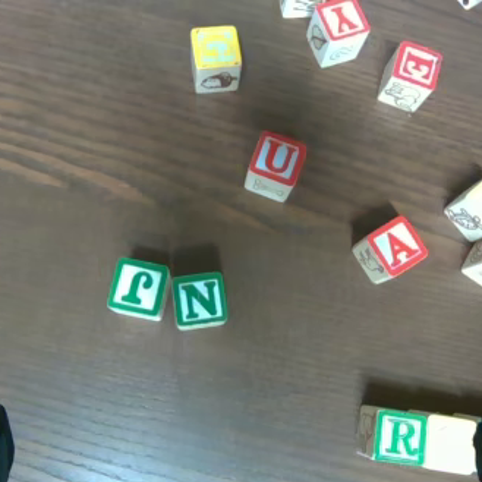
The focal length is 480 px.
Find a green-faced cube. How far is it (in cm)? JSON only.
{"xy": [139, 280], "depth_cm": 27.3}
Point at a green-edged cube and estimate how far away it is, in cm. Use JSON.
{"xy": [393, 429], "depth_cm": 26.9}
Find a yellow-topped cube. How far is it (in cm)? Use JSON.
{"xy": [214, 57], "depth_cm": 30.5}
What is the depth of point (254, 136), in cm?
33.0
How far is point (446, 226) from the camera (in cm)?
32.9
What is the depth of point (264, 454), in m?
0.289
